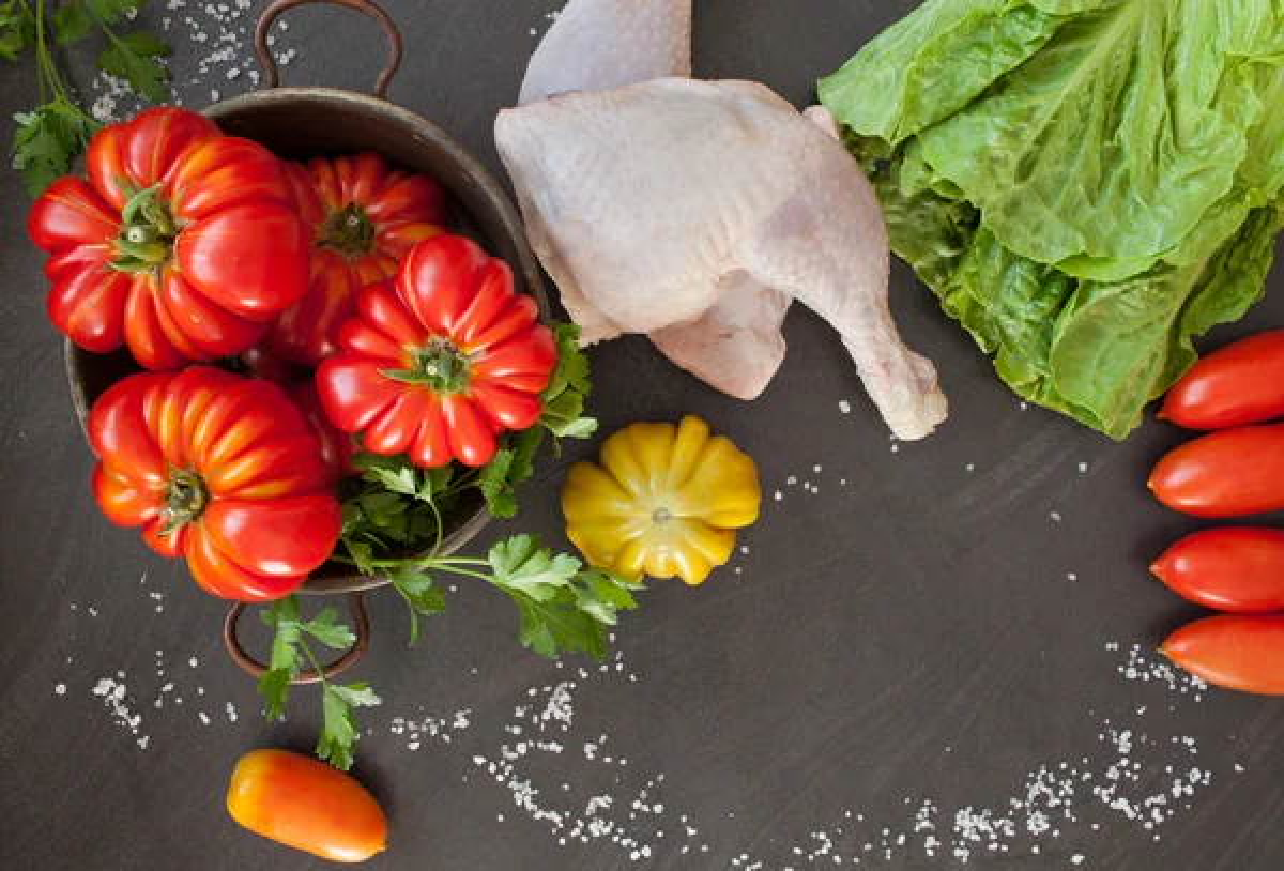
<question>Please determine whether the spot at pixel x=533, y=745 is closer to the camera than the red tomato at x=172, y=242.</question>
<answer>nope</answer>
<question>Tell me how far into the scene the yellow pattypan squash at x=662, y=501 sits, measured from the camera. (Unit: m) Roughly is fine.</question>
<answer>0.93 meters</answer>
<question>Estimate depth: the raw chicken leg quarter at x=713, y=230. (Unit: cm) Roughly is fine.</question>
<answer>84 centimeters</answer>
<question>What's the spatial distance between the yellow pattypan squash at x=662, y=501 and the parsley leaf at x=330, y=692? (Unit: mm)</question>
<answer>179 millimeters</answer>
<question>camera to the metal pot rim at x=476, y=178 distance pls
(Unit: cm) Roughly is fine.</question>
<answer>84 centimeters</answer>
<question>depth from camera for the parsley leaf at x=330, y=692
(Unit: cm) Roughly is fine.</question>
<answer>86 centimeters</answer>
